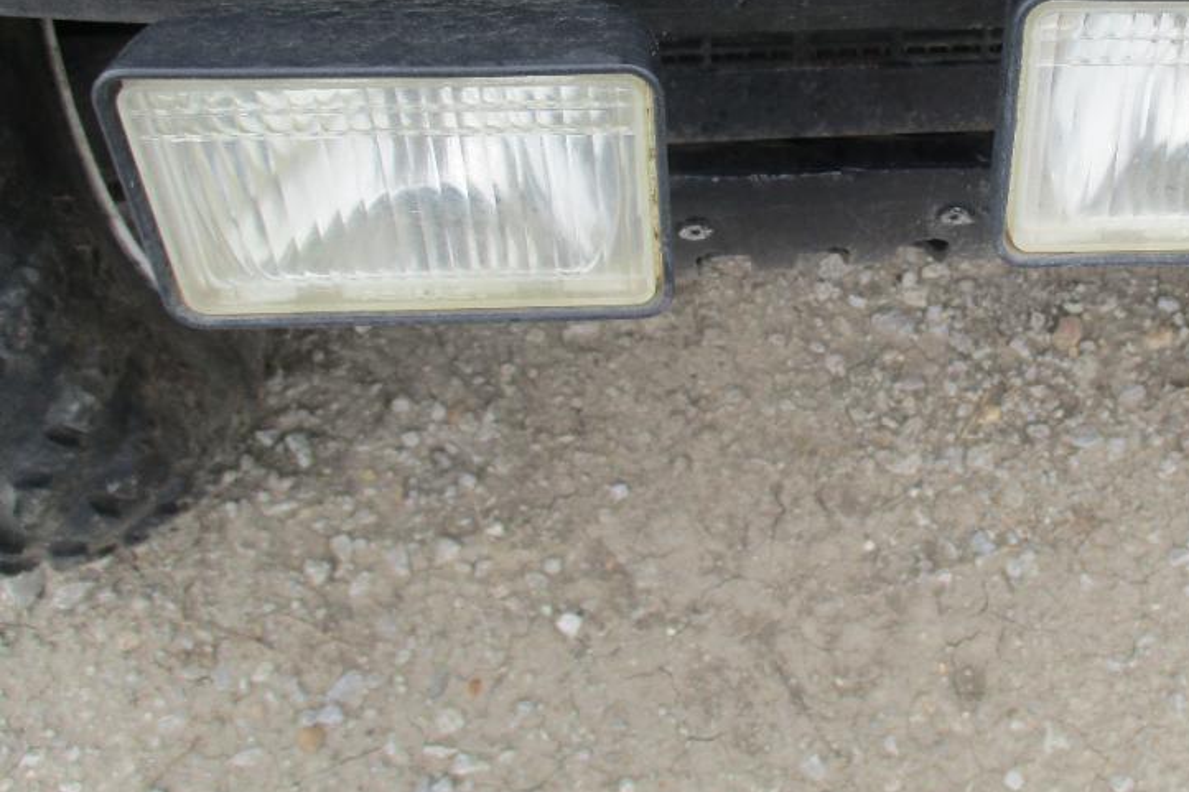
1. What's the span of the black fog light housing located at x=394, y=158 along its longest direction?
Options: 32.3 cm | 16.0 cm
16.0 cm
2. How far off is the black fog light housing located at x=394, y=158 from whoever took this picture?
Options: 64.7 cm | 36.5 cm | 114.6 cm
64.7 cm
